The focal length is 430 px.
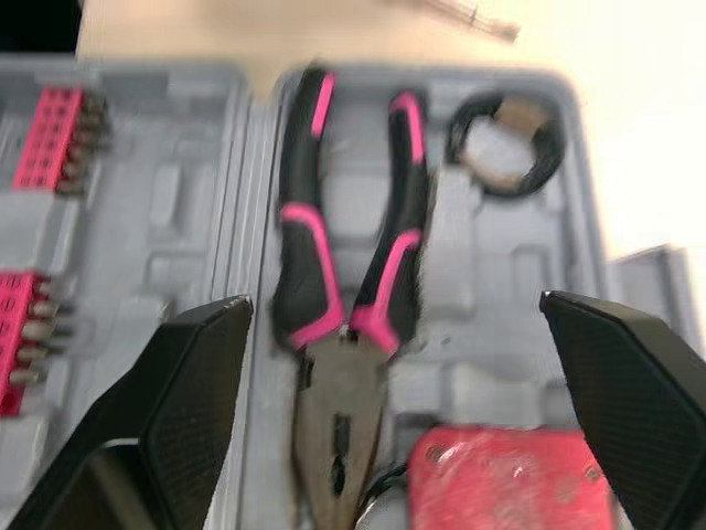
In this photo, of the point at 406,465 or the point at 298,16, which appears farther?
the point at 298,16

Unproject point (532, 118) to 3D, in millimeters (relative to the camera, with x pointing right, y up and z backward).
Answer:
(71, 59, -173)

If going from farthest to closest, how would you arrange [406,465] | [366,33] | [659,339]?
[366,33], [406,465], [659,339]

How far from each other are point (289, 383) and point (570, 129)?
5.78 inches

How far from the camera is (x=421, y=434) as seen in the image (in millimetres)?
146

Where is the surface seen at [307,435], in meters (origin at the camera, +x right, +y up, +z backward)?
(-0.015, -0.054, -0.139)

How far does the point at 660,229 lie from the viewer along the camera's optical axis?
187mm

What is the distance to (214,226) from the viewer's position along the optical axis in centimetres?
17.1

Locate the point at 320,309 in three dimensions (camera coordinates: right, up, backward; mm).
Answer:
(-11, -15, -148)

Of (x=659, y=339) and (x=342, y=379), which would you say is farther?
(x=342, y=379)

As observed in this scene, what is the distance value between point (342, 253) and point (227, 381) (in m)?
0.097

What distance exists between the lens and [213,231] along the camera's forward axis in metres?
0.171

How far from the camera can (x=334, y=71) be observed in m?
0.173

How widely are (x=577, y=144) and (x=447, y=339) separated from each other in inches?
3.64

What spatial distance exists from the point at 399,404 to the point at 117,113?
17.0cm

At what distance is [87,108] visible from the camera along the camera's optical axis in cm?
17.9

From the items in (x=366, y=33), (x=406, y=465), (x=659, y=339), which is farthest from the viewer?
(x=366, y=33)

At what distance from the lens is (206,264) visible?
168mm

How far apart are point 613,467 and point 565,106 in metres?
0.145

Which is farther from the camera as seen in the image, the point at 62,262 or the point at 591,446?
the point at 62,262

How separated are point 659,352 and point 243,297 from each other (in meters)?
0.078

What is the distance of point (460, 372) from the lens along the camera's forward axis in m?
0.152

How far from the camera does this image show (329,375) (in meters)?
0.144
